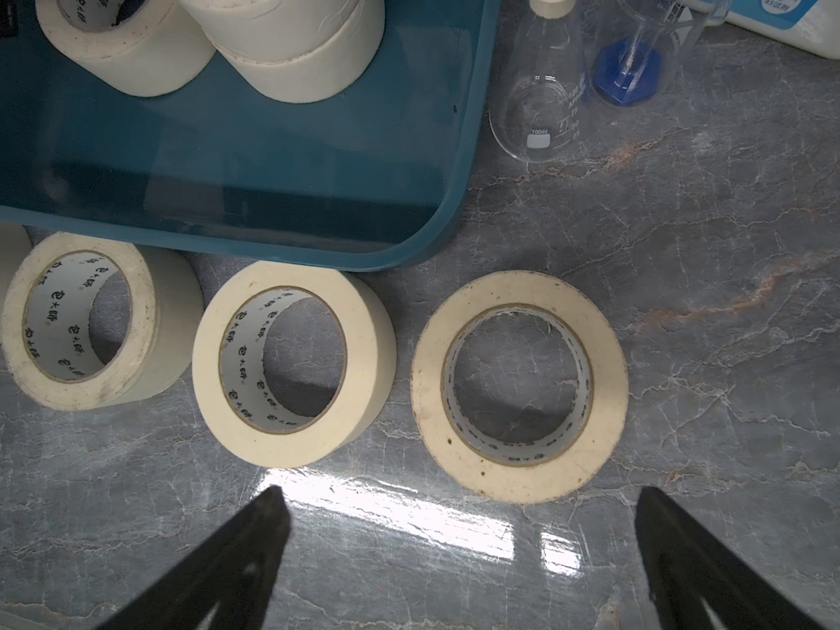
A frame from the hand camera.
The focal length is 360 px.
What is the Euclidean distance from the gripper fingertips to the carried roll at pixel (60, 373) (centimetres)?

Estimated at 29.5 cm.

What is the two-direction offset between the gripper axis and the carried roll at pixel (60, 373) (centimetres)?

Shift 26.2 cm left and 5.2 cm down.

